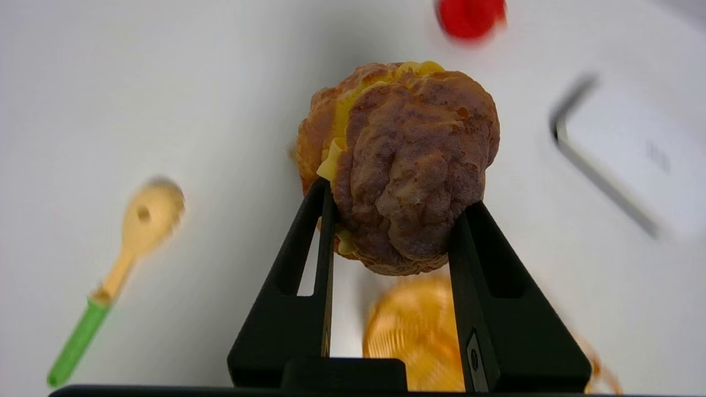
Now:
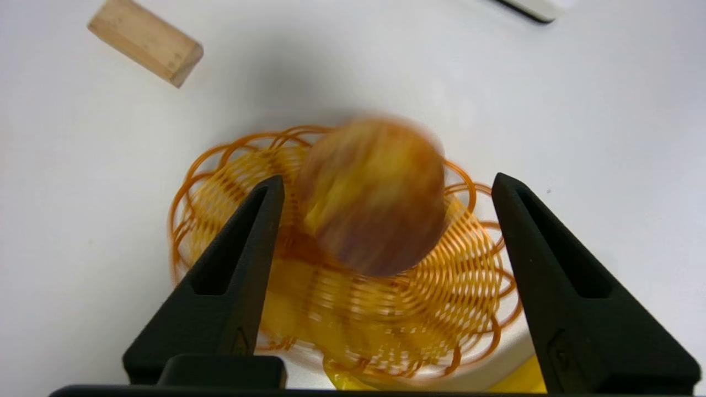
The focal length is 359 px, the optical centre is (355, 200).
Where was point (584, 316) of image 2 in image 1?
on the gripper
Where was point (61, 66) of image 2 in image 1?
[253, 162]
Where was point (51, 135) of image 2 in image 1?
[233, 217]
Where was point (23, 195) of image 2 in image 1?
[203, 260]
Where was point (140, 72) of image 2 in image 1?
hidden
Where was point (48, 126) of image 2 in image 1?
[233, 209]
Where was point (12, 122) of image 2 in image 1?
[208, 199]
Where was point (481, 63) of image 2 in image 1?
[595, 243]
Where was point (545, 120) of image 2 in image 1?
[637, 307]
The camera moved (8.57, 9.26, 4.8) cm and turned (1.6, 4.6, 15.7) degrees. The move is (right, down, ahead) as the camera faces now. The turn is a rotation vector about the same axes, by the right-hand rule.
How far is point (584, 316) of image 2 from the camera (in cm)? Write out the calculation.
Match in image 1: it moves with the camera, so can't triangulate
Depth by eye ≈ 6.9 cm
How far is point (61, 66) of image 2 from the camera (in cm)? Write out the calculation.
Match in image 1: (253, 162)
Lens distortion: small
Corrected for the turn = (253, 162) rotated by (-1.6, -4.6, -15.7) degrees = (216, 205)
Disparity in x = 216 − 61 = 155 px
Pixels from centre = 216 − 355 = -139 px
Depth = (focal length × move right − pixels from centre × move ahead) ÷ disparity = (359 × 8.57 − (-139) × 4.8) ÷ 155 = (3076.63 − (-667.2)) ÷ 155 = 3743.83 ÷ 155 = 24.2 cm
